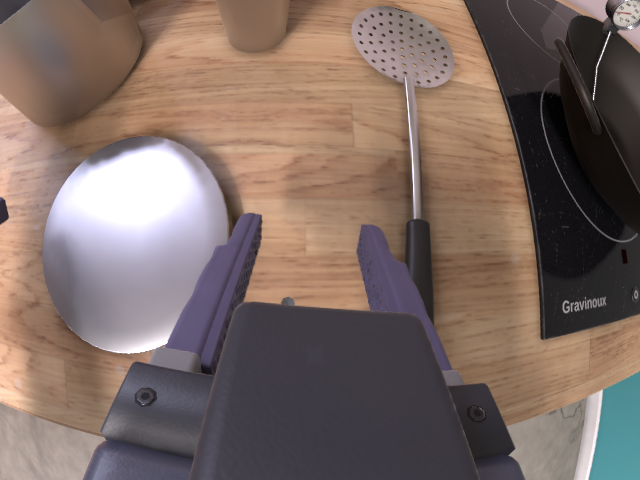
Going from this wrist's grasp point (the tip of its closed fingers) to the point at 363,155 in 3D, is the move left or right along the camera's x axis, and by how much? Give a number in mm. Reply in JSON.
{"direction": "right", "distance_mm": 38}

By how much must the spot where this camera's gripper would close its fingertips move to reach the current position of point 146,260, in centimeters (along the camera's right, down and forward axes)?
(-10.8, 1.7, 2.1)

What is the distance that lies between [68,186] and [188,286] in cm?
13.2

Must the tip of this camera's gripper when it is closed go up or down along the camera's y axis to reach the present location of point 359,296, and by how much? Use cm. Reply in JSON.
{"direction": "down", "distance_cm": 4.2}

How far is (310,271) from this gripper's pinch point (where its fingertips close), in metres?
0.053

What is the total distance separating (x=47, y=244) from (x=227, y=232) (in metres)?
0.149

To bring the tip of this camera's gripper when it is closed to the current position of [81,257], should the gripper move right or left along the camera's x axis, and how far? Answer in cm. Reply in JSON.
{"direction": "left", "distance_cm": 16.3}

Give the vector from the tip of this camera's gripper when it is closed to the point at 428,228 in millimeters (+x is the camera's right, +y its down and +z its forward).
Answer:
(81, -5, 48)

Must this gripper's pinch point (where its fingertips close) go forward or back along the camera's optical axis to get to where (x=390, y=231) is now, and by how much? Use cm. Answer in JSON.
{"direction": "forward", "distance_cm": 5.8}

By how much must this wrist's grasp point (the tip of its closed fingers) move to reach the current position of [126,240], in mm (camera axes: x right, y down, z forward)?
(-125, 4, 22)

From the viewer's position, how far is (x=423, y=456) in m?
0.028

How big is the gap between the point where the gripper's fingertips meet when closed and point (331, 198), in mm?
66

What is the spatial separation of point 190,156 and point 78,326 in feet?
0.475

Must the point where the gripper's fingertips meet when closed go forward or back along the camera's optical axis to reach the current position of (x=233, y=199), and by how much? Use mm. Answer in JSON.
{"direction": "forward", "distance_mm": 53}

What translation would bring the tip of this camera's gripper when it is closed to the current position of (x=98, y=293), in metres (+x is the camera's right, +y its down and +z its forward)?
(-0.145, 0.040, 0.013)

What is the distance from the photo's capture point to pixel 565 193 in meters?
0.245

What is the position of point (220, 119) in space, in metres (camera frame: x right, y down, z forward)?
(-0.078, -0.095, 0.234)

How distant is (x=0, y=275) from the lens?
18.8 cm

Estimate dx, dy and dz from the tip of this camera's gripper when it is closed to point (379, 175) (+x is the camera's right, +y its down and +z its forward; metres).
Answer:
(0.049, -0.045, 0.067)

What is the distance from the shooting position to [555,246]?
0.762 ft
